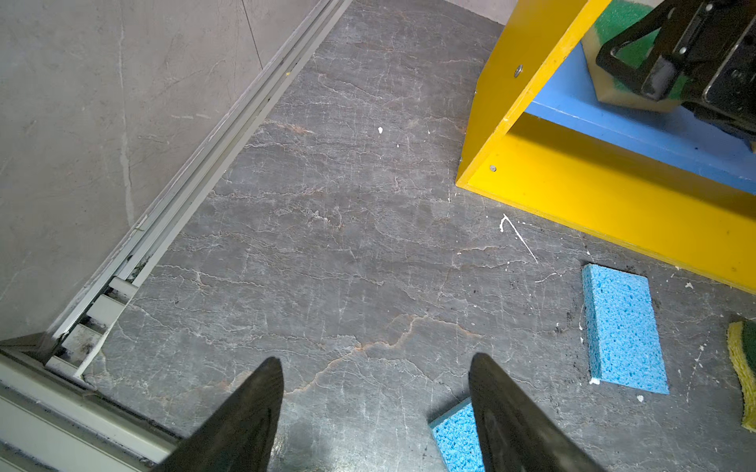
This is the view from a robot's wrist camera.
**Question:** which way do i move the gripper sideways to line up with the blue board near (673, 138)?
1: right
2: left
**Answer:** 1

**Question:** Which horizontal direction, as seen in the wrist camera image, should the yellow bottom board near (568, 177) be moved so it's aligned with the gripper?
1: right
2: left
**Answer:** 2

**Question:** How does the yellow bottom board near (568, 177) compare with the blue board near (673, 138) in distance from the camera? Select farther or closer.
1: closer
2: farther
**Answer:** 2

